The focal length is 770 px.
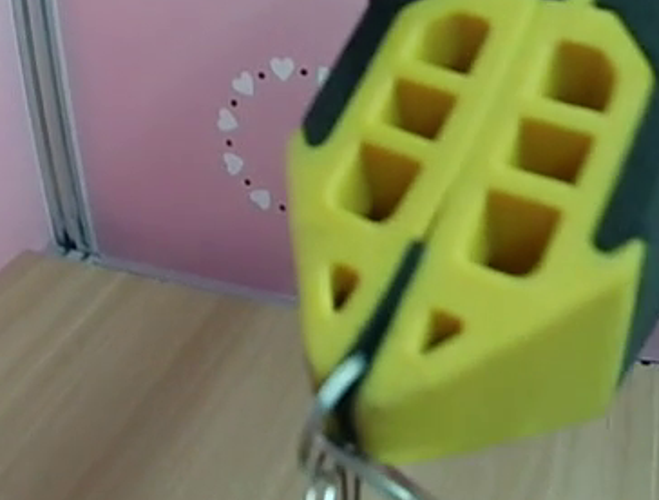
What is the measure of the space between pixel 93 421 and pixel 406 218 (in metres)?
0.55

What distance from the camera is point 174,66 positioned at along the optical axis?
0.74 meters

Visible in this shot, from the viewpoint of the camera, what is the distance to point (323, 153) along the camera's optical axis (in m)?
0.11

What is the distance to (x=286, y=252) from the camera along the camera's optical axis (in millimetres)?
808

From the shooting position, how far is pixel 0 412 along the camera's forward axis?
1.958 feet

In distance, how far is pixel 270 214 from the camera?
2.594 feet

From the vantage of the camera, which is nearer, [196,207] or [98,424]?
[98,424]

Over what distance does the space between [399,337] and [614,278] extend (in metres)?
0.03

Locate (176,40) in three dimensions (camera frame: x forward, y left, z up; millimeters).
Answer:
(729, 153, 206)

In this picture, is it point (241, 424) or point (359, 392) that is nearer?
point (359, 392)

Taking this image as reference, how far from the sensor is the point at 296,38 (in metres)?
0.69

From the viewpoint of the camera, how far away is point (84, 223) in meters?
0.88

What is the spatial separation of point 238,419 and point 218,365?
2.85 inches

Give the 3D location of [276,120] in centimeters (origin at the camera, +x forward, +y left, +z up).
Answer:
(73.4, 5.2, 12.5)

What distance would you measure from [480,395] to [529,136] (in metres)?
0.03

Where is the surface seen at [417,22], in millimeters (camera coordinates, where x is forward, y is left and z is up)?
(109, -13, 33)

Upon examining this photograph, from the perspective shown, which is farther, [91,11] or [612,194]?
[91,11]

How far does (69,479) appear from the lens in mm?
534

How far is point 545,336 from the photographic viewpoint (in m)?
0.09

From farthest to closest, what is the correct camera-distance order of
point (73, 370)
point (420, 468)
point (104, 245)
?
point (104, 245), point (73, 370), point (420, 468)

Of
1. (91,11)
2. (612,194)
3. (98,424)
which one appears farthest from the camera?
(91,11)

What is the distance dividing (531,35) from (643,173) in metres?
0.03
